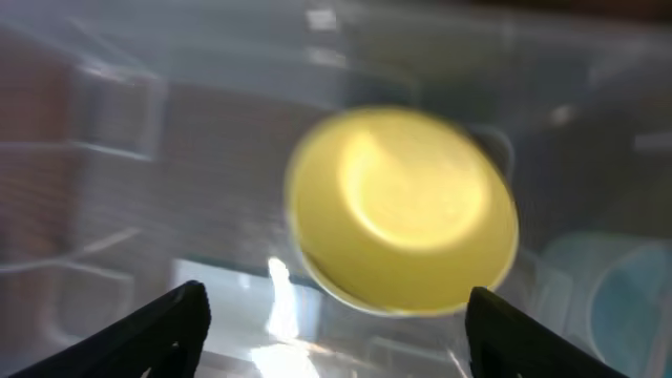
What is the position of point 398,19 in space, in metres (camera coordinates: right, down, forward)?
(0.048, -0.124, 0.251)

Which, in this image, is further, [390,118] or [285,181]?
[285,181]

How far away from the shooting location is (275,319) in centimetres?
27.1

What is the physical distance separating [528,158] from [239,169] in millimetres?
216

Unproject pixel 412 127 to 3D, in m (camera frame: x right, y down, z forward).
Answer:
(0.043, -0.032, 0.184)

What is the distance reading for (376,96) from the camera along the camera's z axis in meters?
0.26

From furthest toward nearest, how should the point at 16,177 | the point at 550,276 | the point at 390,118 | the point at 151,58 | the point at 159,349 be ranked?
the point at 16,177 → the point at 151,58 → the point at 550,276 → the point at 390,118 → the point at 159,349

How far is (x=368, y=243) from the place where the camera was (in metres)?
0.20

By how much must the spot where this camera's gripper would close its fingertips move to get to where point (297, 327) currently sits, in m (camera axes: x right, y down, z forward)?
(-0.028, 0.076, 0.174)

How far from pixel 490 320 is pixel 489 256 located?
11.5 cm

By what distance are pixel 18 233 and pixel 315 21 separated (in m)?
0.32

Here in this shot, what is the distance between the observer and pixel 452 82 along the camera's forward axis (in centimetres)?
24.8

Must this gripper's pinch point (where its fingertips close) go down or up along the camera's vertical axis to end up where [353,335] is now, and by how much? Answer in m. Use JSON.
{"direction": "down", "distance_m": 0.080}

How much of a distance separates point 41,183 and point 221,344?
0.697ft

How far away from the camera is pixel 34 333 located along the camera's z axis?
0.997ft

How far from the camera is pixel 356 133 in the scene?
7.31 inches

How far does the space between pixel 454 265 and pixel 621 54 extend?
0.19m

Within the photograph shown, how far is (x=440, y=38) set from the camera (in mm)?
247

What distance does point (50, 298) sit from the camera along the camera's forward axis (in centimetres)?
30.0

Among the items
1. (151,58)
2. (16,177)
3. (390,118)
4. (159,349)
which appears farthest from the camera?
(16,177)

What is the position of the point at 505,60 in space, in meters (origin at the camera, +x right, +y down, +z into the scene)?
(0.124, -0.091, 0.242)

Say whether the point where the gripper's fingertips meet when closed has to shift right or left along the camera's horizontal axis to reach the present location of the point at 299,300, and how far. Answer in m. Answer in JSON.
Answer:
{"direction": "left", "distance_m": 0.026}

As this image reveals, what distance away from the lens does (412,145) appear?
0.18m

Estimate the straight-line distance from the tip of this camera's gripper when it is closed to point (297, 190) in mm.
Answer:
108

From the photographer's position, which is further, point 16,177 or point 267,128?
point 16,177

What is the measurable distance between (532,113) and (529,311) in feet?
0.47

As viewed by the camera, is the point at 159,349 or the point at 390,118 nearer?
the point at 159,349
